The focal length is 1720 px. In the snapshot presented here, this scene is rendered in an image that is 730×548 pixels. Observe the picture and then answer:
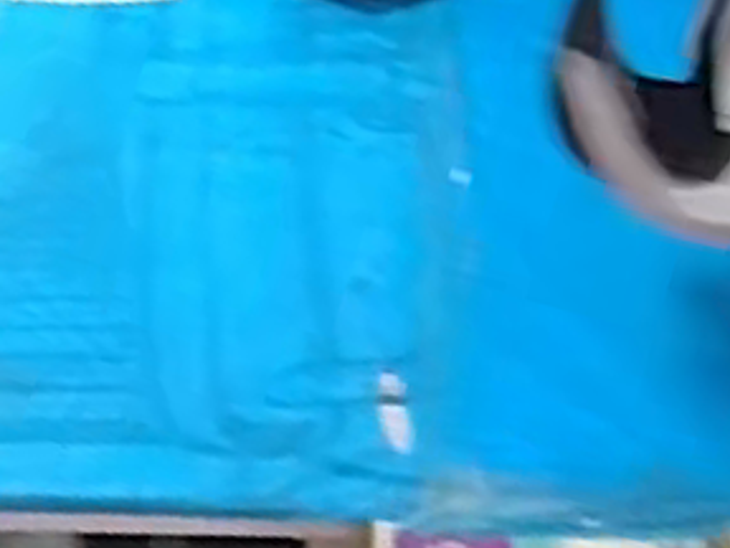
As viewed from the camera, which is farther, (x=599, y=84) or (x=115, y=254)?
(x=115, y=254)

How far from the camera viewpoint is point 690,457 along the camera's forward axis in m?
1.306

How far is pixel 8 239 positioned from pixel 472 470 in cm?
45.6

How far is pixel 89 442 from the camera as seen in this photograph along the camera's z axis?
129.6 centimetres

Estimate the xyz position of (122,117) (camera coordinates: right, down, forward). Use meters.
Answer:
(-0.225, -0.145, 1.589)

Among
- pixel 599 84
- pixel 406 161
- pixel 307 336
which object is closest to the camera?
pixel 599 84

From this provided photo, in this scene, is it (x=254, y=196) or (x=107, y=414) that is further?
(x=254, y=196)

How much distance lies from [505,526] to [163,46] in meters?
0.747

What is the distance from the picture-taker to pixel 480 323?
1.423 meters

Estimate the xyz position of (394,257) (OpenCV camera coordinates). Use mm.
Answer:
(25, -14, 1468)

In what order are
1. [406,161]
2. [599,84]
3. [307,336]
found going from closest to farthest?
[599,84]
[307,336]
[406,161]

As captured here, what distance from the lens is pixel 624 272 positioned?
1.484 m

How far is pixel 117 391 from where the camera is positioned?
4.403 feet

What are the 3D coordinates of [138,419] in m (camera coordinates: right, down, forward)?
(-0.174, 0.112, 1.320)

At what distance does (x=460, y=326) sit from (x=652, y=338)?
0.517 ft

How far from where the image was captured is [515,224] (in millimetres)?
1529

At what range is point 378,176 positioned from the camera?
5.105 feet

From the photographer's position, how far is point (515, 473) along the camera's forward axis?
129.9cm

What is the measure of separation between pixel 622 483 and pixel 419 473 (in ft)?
0.517

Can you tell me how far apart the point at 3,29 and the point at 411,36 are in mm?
426

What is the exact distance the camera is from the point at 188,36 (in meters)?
1.838

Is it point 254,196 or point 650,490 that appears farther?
point 254,196

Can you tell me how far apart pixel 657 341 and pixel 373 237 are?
0.258m
